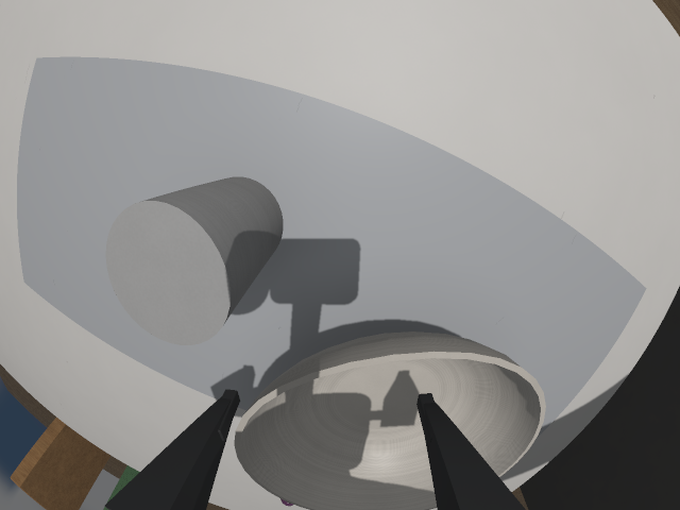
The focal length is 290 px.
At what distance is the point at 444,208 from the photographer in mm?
131

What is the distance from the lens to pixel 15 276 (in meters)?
0.158

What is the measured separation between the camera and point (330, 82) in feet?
0.373

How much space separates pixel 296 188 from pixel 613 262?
211 millimetres

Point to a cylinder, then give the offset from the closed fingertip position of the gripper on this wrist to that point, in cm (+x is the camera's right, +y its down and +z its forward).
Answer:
(191, 256), offset (-3.2, -6.8, -5.5)

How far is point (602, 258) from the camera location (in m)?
0.136

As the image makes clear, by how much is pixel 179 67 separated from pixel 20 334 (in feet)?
1.204

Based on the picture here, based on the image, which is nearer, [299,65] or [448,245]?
[299,65]

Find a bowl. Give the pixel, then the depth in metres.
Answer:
[377,421], 0.176 metres

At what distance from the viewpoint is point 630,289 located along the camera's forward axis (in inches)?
5.64

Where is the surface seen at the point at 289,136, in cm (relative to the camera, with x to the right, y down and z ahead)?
(-2.3, -5.3, 12.2)

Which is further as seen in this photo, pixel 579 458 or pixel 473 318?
pixel 579 458

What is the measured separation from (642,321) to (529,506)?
530 mm

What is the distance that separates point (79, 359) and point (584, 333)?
431 mm

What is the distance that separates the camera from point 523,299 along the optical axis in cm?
14.6

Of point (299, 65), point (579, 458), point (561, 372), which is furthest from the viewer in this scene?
point (579, 458)

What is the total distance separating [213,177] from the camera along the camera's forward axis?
0.128m

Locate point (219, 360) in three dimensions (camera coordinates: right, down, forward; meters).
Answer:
(-0.077, 0.068, 0.166)

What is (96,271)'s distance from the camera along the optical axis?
149mm
